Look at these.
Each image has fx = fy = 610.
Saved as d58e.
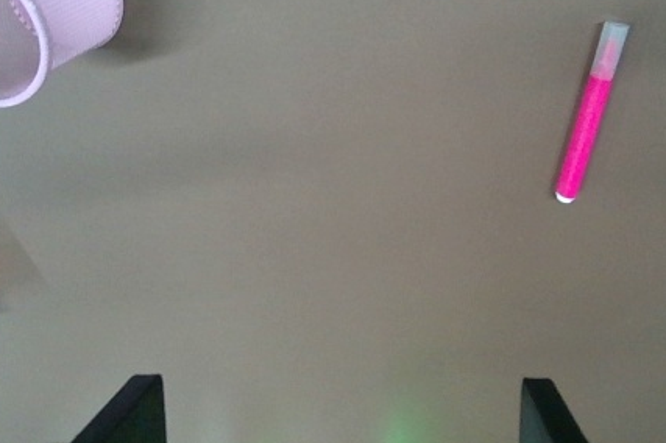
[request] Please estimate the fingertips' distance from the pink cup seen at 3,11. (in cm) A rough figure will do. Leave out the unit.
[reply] 39
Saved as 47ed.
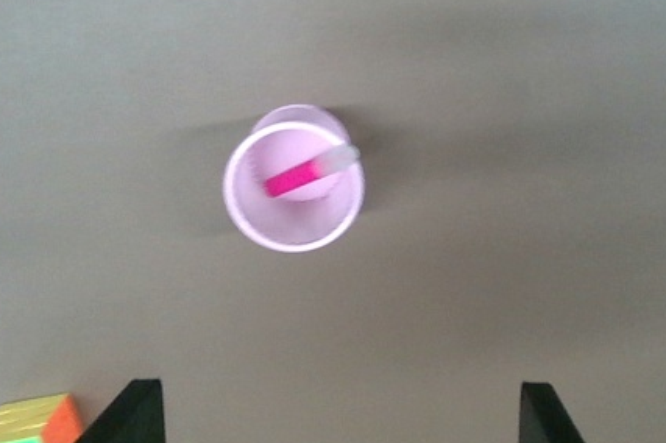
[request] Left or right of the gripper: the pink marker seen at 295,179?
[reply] left
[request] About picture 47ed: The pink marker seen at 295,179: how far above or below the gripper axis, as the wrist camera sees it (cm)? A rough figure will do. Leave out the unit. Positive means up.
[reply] +4
